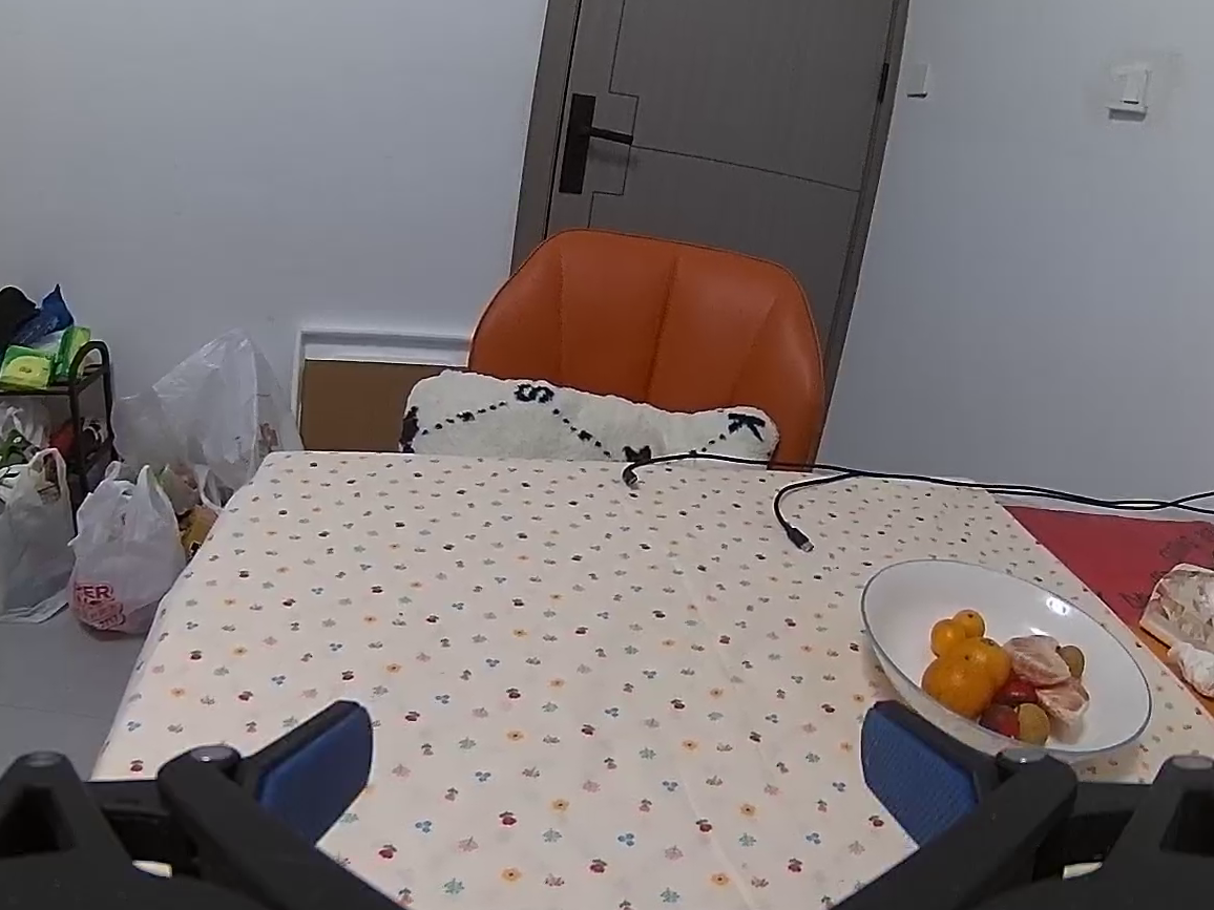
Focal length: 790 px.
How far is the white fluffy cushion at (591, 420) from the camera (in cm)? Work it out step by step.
Actual size ≈ 46.9 cm
Opposite edges: (407, 410), (777, 432)
Size in the image = √((777 - 407)² + (432 - 410)²) = 371 px
Distance from the camera = focal length · actual size / size in the image = 790 · 46.9 / 371 = 99.9 cm
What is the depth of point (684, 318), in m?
1.054
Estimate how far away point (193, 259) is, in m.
1.553
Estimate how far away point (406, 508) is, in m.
0.563
